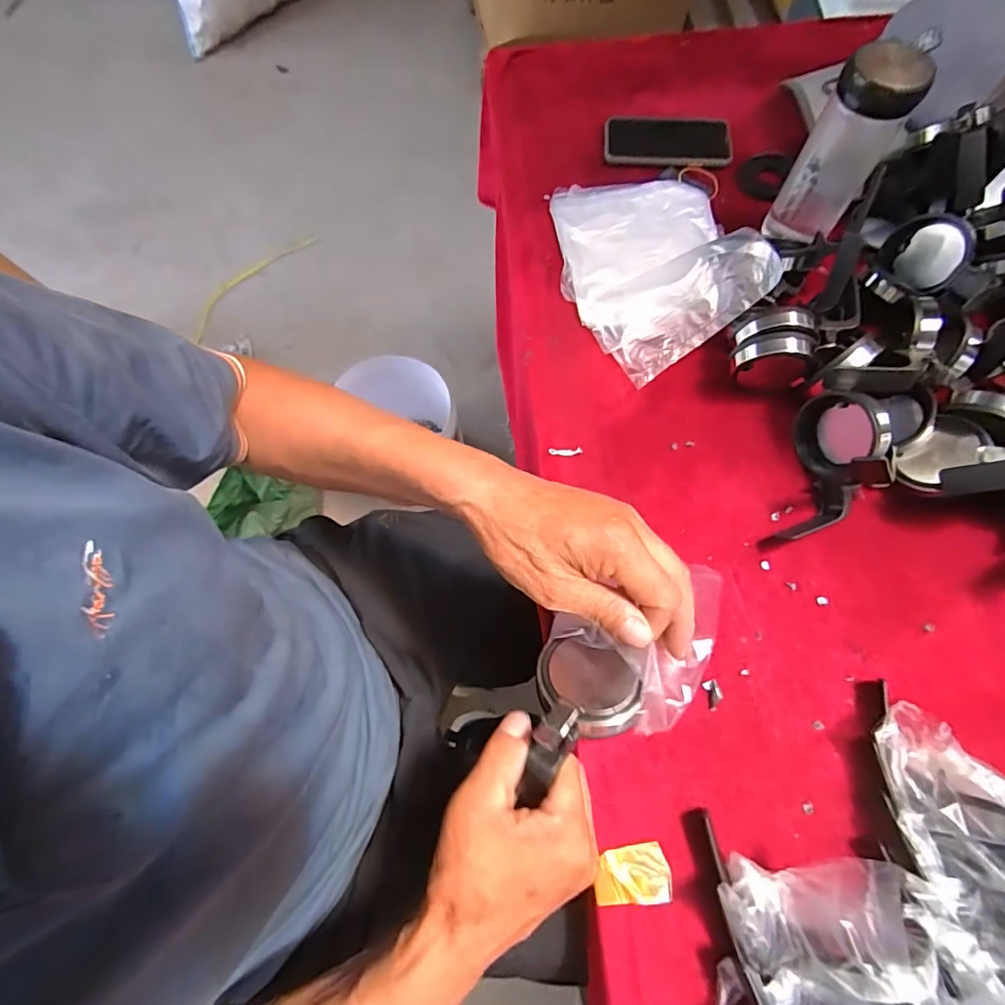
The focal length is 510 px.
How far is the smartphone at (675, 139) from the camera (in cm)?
59.8
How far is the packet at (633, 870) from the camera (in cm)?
35.6
